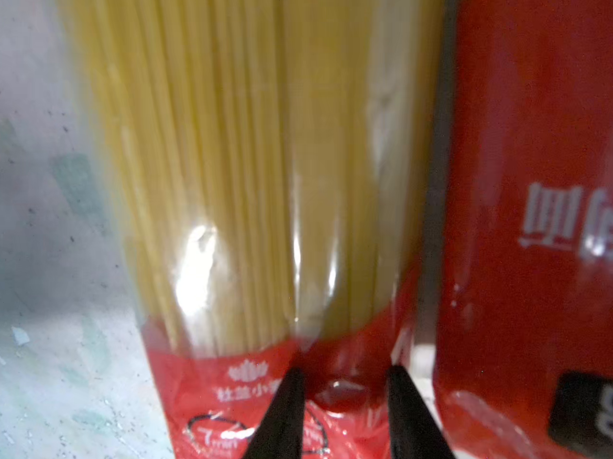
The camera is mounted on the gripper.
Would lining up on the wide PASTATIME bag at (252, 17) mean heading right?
No
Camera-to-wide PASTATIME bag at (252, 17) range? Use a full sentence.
From the lens, the wide PASTATIME bag at (252, 17) is about 2.5 in away.
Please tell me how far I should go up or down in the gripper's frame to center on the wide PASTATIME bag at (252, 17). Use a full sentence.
In gripper coordinates, the vertical delta from the gripper's pointing axis to the wide PASTATIME bag at (252, 17) is 3.5 in up.
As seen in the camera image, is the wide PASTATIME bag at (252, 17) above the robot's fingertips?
Yes.
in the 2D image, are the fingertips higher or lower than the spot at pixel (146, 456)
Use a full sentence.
The fingertips are higher in the 2D image.
